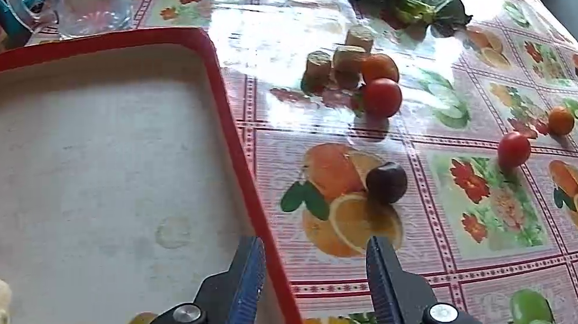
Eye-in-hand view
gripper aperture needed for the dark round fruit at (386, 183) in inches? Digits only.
1.1

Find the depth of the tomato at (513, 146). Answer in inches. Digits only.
11.0

